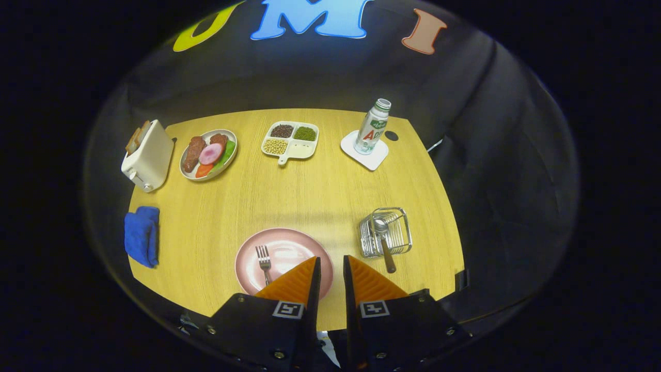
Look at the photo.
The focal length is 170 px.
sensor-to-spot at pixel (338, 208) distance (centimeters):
40
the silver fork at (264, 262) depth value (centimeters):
30
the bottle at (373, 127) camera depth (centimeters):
39
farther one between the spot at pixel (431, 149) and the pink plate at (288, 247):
spot at pixel (431, 149)
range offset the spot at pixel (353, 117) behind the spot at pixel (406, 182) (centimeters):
14
